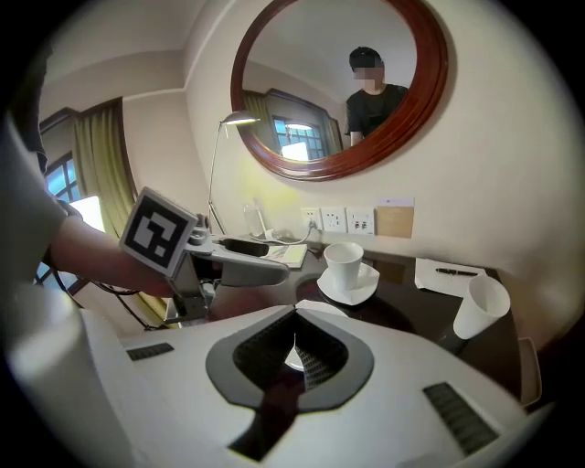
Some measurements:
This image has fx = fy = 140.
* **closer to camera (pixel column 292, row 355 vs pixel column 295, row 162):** pixel column 292, row 355
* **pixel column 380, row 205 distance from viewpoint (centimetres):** 34.8
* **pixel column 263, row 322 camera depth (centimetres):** 8.1
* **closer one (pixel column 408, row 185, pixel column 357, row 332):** pixel column 357, row 332
